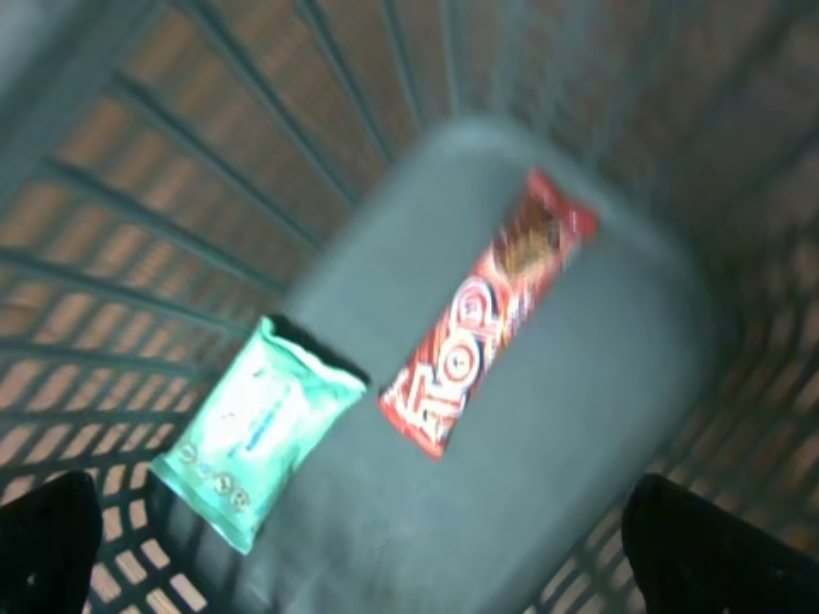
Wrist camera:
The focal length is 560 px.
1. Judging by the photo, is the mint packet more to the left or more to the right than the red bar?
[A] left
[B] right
[A]
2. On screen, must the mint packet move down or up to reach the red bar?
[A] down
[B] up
[B]
